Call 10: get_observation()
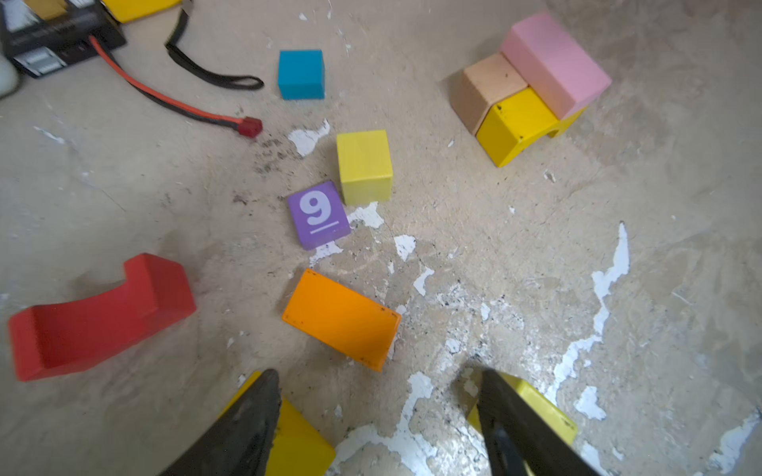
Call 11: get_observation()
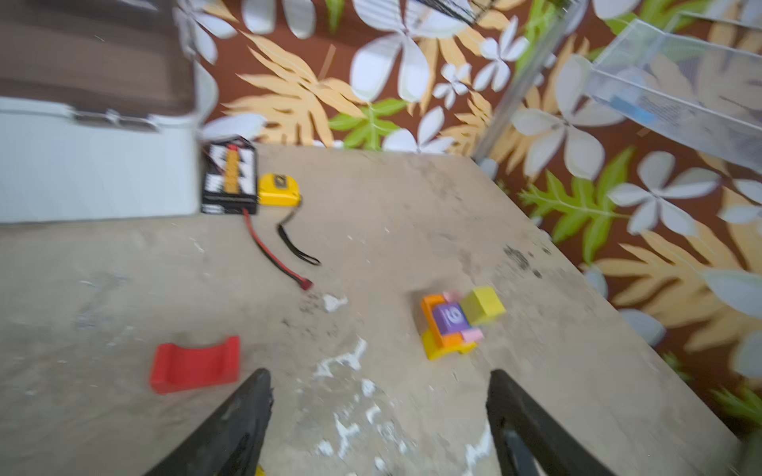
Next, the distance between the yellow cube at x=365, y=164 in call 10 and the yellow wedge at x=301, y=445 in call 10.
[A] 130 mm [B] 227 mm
[A]
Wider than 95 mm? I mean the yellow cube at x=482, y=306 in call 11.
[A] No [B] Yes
[A]
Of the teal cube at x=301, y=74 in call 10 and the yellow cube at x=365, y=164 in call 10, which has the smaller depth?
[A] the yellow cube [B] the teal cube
[A]
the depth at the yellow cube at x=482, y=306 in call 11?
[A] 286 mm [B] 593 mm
[A]
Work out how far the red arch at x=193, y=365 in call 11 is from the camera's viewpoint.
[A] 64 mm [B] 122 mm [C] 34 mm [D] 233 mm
[D]
